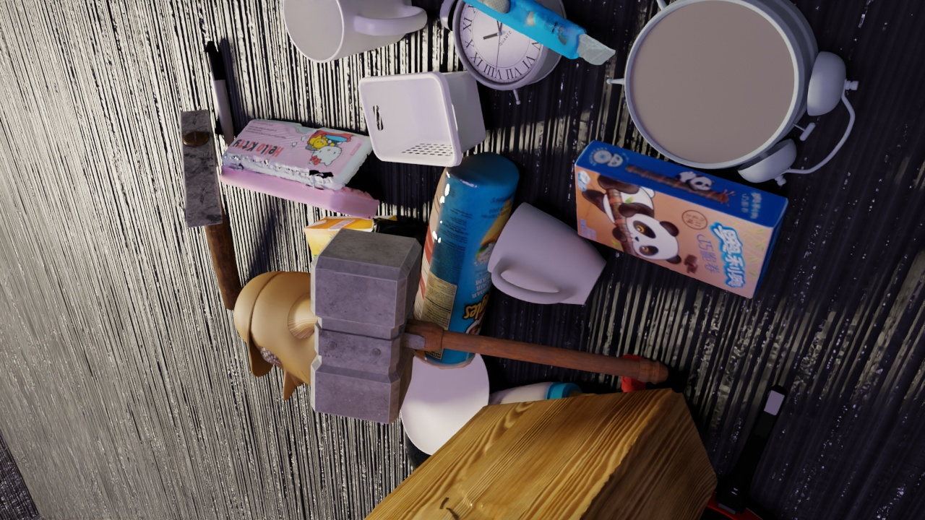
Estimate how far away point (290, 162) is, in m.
0.704
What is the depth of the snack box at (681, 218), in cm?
51.4
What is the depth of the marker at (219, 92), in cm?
81.7
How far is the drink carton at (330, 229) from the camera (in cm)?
77.0
